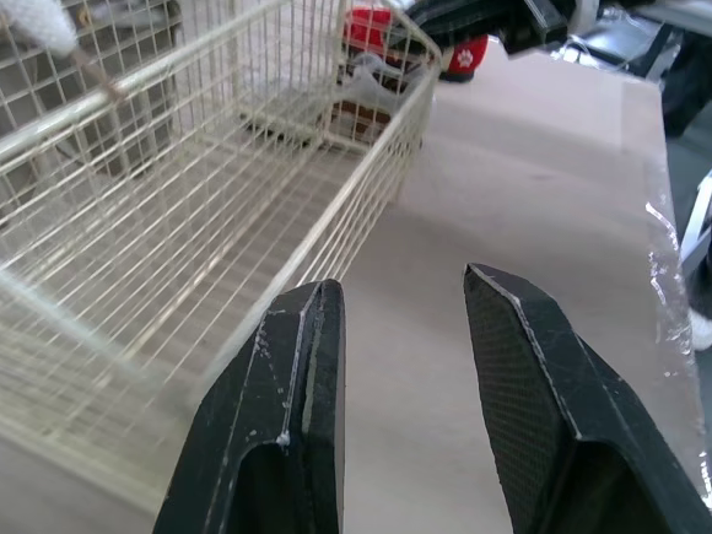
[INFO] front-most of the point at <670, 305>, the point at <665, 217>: The point at <670, 305>.
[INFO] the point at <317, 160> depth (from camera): 37.6 cm.
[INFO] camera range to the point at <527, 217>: 36.4 cm.
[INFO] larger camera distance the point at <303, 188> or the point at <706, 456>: The point at <303, 188>.
